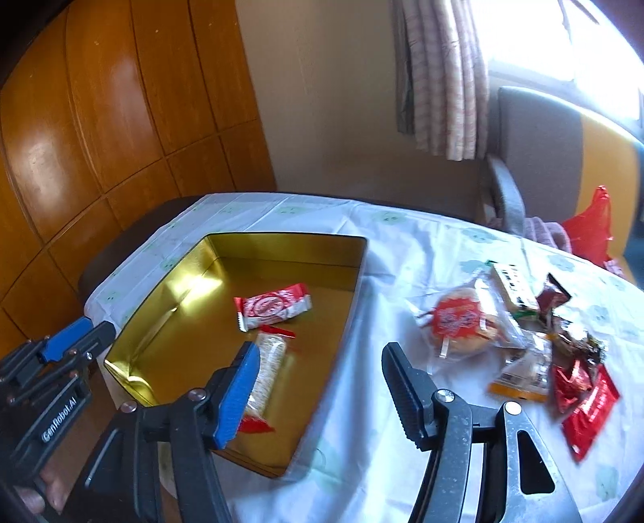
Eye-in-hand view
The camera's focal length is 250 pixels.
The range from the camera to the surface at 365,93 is 1.035 m.
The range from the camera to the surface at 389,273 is 0.323 m.
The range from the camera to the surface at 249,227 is 0.487 m.
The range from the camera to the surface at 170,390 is 0.237 m.
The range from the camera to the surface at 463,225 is 0.387 m.
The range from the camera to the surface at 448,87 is 0.622 m.
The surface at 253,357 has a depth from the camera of 0.104 m.
